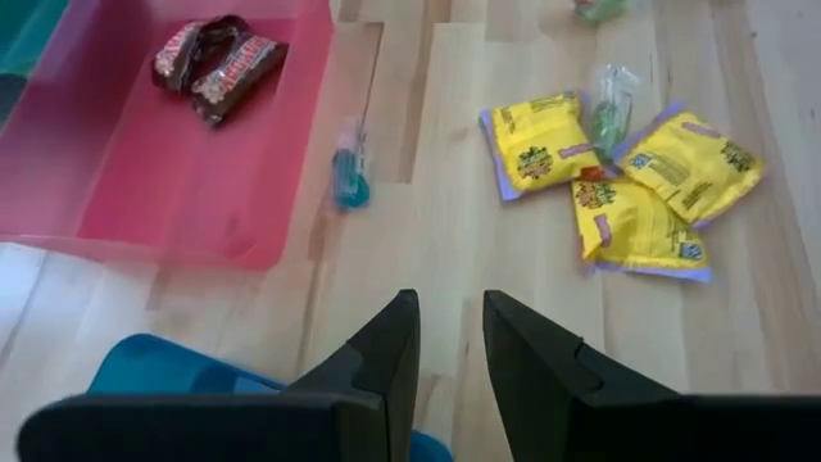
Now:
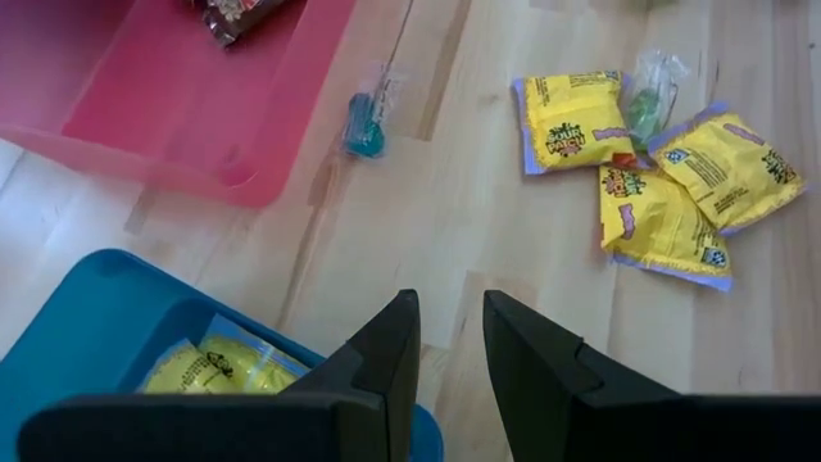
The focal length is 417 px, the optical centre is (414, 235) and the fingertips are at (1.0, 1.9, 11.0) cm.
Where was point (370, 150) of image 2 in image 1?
[357, 201]
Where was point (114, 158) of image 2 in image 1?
[129, 250]
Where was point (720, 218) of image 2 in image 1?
[690, 213]
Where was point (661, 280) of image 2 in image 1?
[645, 280]
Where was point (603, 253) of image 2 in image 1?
[585, 263]
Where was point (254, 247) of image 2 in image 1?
[264, 307]
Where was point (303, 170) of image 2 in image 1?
[299, 228]
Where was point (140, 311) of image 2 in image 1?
[170, 384]
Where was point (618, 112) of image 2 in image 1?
[580, 129]
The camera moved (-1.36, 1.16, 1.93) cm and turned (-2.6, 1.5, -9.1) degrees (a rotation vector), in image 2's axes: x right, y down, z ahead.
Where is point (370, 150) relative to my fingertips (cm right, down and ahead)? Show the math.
Same point in image 1: (357, 201)
Lens distortion: small
Corrected for the turn = (357, 201) rotated by (2.6, -1.5, 9.1) degrees = (353, 172)
Shift in y = 172 - 150 = 22 px
Pixels from centre = 172 - 235 = -63 px
Depth = (focal length * move down - pixels from centre * move ahead) / shift = (417 * 1.16 - (-63) * 1.93) / 22 = (483.72 - (-121.59)) / 22 = 605.31 / 22 = 27.5 cm
Right of the camera = (x - centre x) * depth / focal length = (370 - 414) * 27.5 / 417 = -2.9 cm
Down from the camera = (y - centre y) * depth / focal length = (150 - 235) * 27.5 / 417 = -5.6 cm
Offset = (right, down, depth) - fingertips = (-2.9, -5.6, 27.5) - (1.0, 1.9, 11.0) = (-3.9, -7.5, 16.5) cm
Between the fingers? no
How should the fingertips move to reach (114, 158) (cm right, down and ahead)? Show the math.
Same point in image 1: (129, 250)
Lens distortion: small
Corrected for the turn = (129, 250) rotated by (2.6, -1.5, 9.1) degrees = (115, 184)
Shift in y = 184 - 158 = 26 px
Pixels from centre = 184 - 235 = -51 px
Depth = (focal length * move down - pixels from centre * move ahead) / shift = (417 * 1.16 - (-51) * 1.93) / 26 = (483.72 - (-98.43)) / 26 = 582.15 / 26 = 22.4 cm
Right of the camera: about -16.3 cm
Down from the camera: about -4.2 cm
Offset = (right, down, depth) - fingertips = (-16.3, -4.2, 22.4) - (1.0, 1.9, 11.0) = (-17.3, -6.1, 11.4) cm
Between the fingers? no
